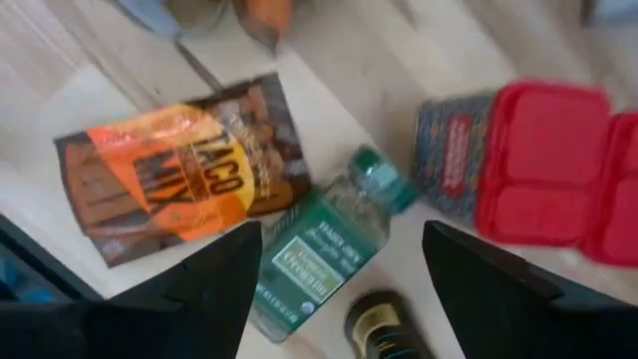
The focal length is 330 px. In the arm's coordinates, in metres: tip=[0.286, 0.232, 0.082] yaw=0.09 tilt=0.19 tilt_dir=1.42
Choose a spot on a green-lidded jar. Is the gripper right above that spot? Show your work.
Green-lidded jar: at (324, 244)
Going straight down, the gripper lands at: (334, 198)
Error right in the picture ≈ -0.005 m
Error up in the picture ≈ -0.023 m
Picture right, in the arm's axes = (cos(yaw), sin(yaw)) = (cos(0.09), sin(0.09)) = (0.996, 0.090)
Picture up, in the arm's axes = (-sin(yaw), cos(yaw)) = (-0.090, 0.996)
Move = error right × picture right + error up × picture up = -0.005 × (0.996, 0.090) + (-0.023) × (-0.090, 0.996) = (-0.003, -0.023) m
Goal = tip + move = (0.286, 0.232) + (-0.003, -0.023) = (0.283, 0.209) m
Distance to move = √((-0.003)² + (-0.023)²) = 0.023 m
Lined up (within 0.02 m)? 0.023 ≥ 0.02, so no
